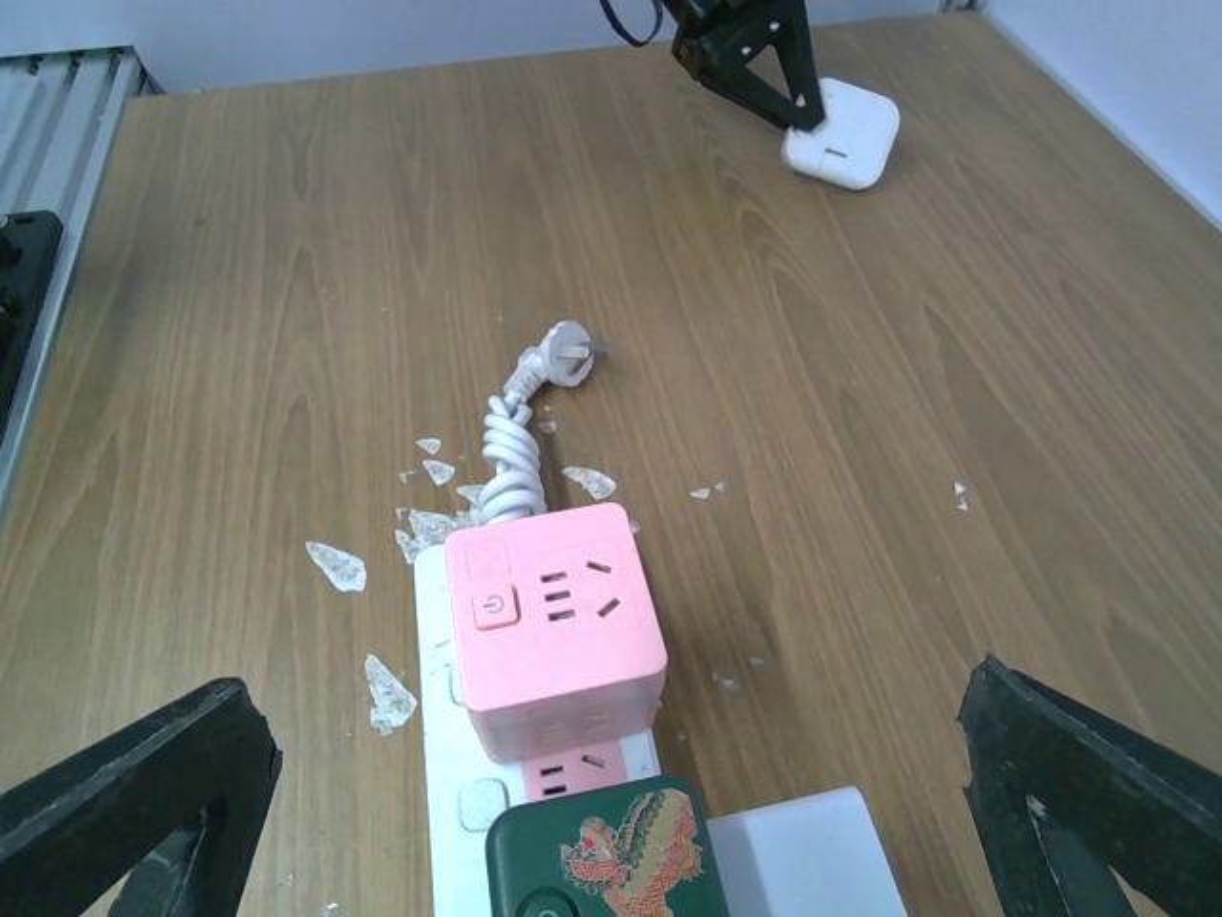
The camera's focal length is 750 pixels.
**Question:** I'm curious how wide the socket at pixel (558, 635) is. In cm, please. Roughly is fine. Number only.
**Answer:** 6

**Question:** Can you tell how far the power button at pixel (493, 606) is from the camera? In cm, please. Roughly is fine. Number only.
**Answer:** 22

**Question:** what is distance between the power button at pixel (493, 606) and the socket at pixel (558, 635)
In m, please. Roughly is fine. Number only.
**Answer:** 0.02

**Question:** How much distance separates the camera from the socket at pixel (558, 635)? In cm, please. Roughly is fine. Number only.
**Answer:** 22

